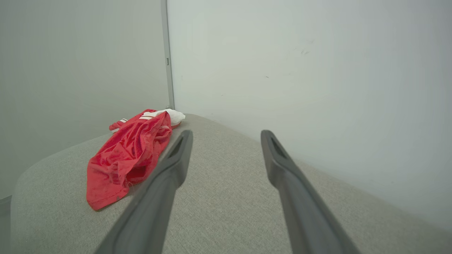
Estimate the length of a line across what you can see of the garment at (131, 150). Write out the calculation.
True size ~ 24.4 cm
Opposite edges: (91, 206), (157, 115)
Size in the image = sqrt((157 - 91)**2 + (206 - 115)**2) = 112 px
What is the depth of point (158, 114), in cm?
48.1
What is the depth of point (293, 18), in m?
0.492
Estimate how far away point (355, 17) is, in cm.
39.9
